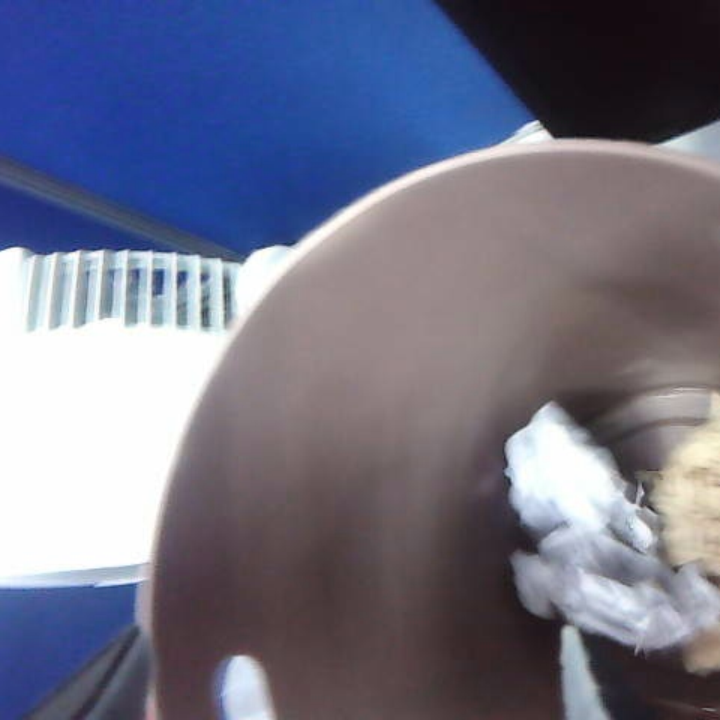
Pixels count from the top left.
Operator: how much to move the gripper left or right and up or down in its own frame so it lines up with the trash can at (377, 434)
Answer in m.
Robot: Shift 0.009 metres to the left and 0.073 metres down.
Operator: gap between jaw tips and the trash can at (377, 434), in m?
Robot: Estimated at 0.169 metres.
